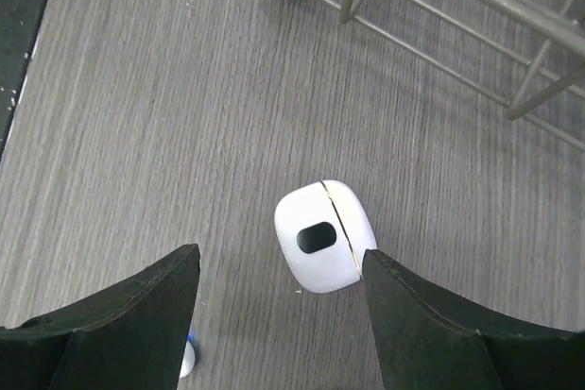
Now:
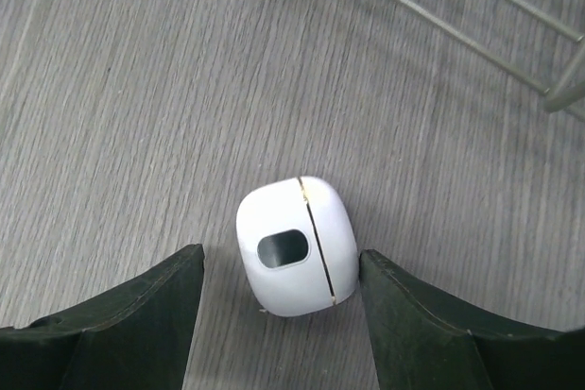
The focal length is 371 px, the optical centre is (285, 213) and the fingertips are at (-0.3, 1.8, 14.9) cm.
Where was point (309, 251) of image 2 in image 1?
[337, 238]
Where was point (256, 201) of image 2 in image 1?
[291, 202]
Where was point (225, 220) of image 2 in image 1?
[261, 220]
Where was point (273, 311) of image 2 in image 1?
[309, 288]
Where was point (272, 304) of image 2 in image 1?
[308, 283]
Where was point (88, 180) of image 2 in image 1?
[143, 195]
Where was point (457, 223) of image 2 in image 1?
[448, 210]
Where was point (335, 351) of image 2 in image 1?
[359, 320]
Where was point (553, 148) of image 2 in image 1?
[517, 146]
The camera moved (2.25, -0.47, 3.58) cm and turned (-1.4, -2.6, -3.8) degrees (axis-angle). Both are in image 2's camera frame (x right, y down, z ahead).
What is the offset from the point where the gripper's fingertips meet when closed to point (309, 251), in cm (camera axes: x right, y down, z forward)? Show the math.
Match in image 1: (337, 238)
Lens distortion: small
Corrected for the turn = (337, 238) rotated by (1.4, 2.6, 3.8) degrees = (353, 233)
Parallax in x = 353 - 309 = 44 px
Pixels from centre = 353 - 285 = 68 px
Depth = (focal length * move right - pixels from centre * move ahead) / parallax = (371 * 2.25 - 68 * 3.58) / 44 = (834.75 - 243.44) / 44 = 591.31 / 44 = 13.4 cm
Right of the camera = (x - centre x) * depth / focal length = (309 - 285) * 13.4 / 371 = 0.9 cm
Down from the camera = (y - centre y) * depth / focal length = (251 - 213) * 13.4 / 371 = 1.4 cm
From the fingertips = (right, down, depth) - fingertips = (0.9, 1.4, 13.4) - (-0.3, 1.8, 14.9) = (1.2, -0.4, -1.5) cm
Would the fingertips close on that exact spot? maybe
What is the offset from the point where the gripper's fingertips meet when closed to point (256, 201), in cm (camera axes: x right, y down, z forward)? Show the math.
Match in image 1: (291, 202)
Lens distortion: small
Corrected for the turn = (291, 202) rotated by (1.4, 2.6, 3.8) degrees = (309, 194)
Parallax in x = 309 - 256 = 53 px
Pixels from centre = 309 - 285 = 24 px
Depth = (focal length * move right - pixels from centre * move ahead) / parallax = (371 * 2.25 - 24 * 3.58) / 53 = (834.75 - 85.92) / 53 = 748.83 / 53 = 14.1 cm
Right of the camera = (x - centre x) * depth / focal length = (256 - 285) * 14.1 / 371 = -1.1 cm
Down from the camera = (y - centre y) * depth / focal length = (201 - 213) * 14.1 / 371 = -0.5 cm
From the fingertips = (right, down, depth) - fingertips = (-1.1, -0.5, 14.1) - (-0.3, 1.8, 14.9) = (-0.8, -2.3, -0.8) cm
Would the fingertips close on that exact spot? no
